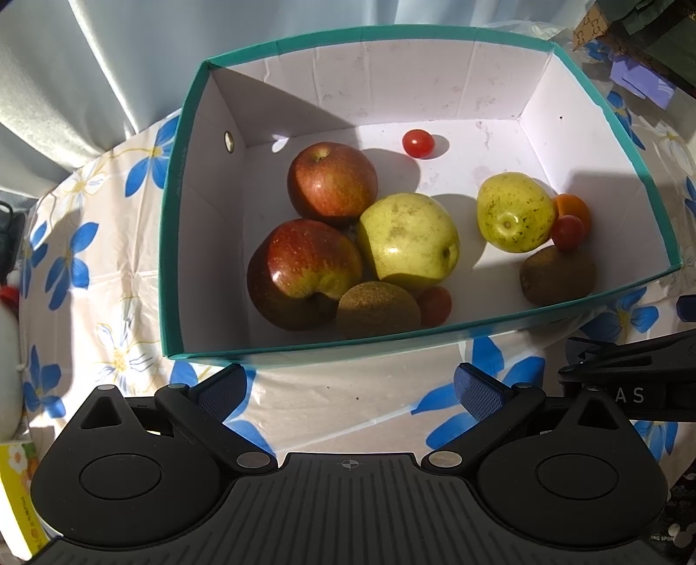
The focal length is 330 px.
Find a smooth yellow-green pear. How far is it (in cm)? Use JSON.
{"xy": [407, 238], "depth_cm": 18.1}
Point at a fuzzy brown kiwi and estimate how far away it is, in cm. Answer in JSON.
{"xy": [373, 308], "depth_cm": 16.5}
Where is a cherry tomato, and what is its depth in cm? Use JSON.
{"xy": [419, 144], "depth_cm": 24.3}
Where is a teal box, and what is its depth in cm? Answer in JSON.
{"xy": [501, 101], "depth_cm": 24.7}
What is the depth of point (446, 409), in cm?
20.6
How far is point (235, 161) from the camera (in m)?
0.247
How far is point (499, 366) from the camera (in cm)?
21.1
